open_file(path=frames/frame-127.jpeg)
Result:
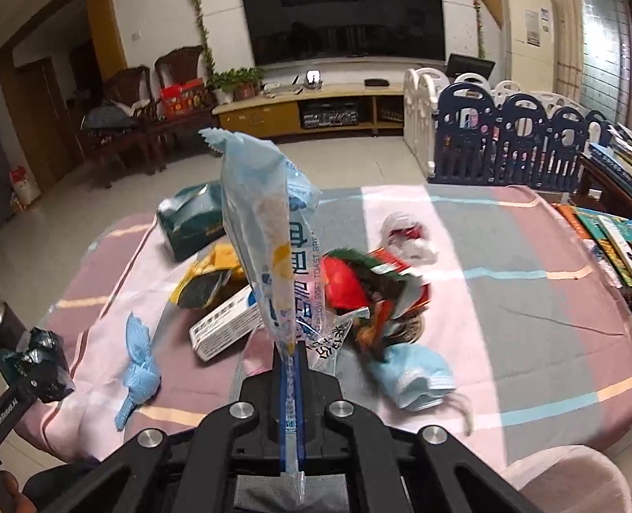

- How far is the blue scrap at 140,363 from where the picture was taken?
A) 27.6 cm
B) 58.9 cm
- A) 27.6 cm
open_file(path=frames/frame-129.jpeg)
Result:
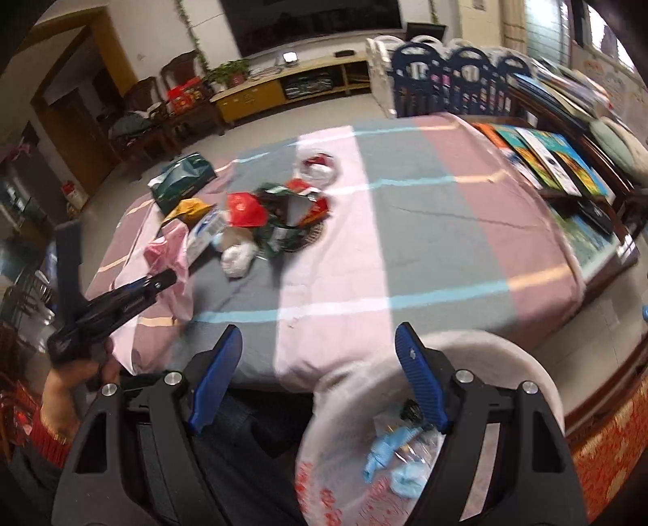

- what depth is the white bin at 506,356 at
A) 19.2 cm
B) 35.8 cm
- A) 19.2 cm
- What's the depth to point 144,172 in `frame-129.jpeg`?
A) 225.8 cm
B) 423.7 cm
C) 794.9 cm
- A) 225.8 cm
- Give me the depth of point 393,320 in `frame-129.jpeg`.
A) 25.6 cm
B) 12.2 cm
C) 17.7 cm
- A) 25.6 cm
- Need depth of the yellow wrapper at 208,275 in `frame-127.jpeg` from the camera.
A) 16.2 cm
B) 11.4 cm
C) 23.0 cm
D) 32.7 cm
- D) 32.7 cm
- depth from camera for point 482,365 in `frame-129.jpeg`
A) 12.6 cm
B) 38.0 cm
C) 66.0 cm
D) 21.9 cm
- D) 21.9 cm
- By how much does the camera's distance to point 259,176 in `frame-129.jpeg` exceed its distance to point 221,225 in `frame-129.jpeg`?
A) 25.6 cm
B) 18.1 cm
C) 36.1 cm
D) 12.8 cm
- D) 12.8 cm
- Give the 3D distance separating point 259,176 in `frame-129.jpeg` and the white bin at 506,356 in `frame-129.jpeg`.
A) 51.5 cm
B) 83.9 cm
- A) 51.5 cm
